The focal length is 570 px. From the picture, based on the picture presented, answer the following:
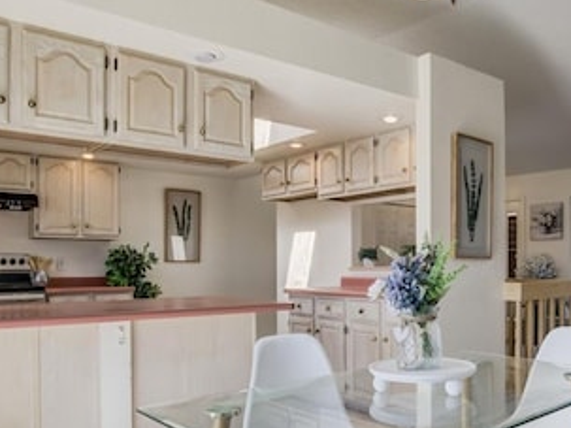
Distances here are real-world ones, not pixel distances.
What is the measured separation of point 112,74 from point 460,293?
2362 mm

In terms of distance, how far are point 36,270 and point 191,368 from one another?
3.17m

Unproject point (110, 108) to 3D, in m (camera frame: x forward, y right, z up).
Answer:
(2.94, -0.80, 0.49)

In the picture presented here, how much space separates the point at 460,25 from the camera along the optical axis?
4403 mm

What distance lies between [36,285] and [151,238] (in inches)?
51.7

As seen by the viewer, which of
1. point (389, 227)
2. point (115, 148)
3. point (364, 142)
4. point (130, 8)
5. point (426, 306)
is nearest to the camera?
point (426, 306)

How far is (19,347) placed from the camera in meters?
2.56

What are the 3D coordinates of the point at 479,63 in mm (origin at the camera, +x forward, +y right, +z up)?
(4896, 1698, 1301)

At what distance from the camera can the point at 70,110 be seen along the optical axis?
284cm

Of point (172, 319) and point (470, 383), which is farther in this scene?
point (172, 319)

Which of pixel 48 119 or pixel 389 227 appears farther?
pixel 389 227

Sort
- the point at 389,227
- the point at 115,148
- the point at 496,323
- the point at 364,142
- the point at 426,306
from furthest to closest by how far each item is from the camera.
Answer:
the point at 389,227 > the point at 364,142 > the point at 496,323 > the point at 115,148 > the point at 426,306

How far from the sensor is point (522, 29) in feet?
14.5

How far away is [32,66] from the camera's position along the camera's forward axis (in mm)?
2748

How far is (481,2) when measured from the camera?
4133mm

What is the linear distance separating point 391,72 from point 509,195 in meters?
4.74

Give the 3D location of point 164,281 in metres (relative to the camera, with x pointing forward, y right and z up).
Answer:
(6.50, -1.27, -0.76)

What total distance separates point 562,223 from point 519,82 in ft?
8.40

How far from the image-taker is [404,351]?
1.95 meters

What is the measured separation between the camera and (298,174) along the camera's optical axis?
5237mm

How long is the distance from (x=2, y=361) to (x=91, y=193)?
3403 mm

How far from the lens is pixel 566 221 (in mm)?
6782

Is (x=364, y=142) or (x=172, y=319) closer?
(x=172, y=319)
